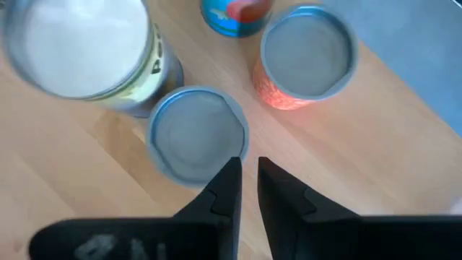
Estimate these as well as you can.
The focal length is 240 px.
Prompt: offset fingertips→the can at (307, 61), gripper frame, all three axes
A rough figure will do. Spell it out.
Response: four centimetres right / four centimetres up / six centimetres forward

